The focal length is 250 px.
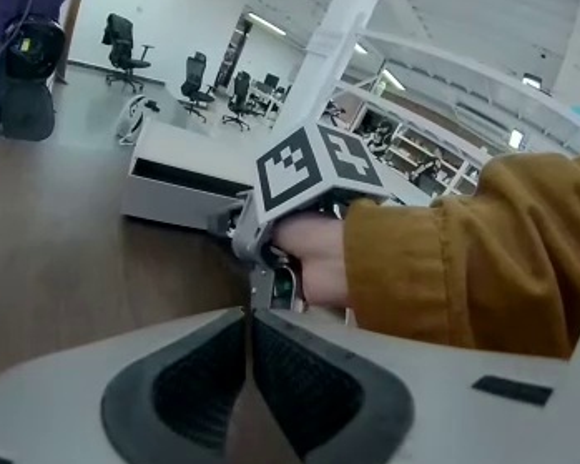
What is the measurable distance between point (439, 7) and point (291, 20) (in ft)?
11.412

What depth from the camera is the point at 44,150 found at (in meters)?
0.269

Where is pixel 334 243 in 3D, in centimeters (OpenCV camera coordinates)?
(3.2, 0.8, 18.0)

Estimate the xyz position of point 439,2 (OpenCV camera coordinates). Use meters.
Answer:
(1.844, -2.432, 1.968)

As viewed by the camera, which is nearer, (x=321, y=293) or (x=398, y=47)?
(x=321, y=293)

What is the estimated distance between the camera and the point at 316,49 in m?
1.633

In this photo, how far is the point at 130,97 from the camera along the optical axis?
2765mm

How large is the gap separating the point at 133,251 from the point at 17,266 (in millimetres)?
124

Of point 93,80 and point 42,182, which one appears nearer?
point 42,182

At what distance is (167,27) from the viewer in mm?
3152

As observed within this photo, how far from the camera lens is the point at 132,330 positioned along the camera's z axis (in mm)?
191

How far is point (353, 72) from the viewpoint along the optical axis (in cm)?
466.2

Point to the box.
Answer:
(181, 192)

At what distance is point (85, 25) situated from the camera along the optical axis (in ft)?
7.426

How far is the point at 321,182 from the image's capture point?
169mm

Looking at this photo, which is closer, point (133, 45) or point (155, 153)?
point (155, 153)

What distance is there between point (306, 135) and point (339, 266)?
0.101 meters

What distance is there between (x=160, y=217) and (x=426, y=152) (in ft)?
20.178
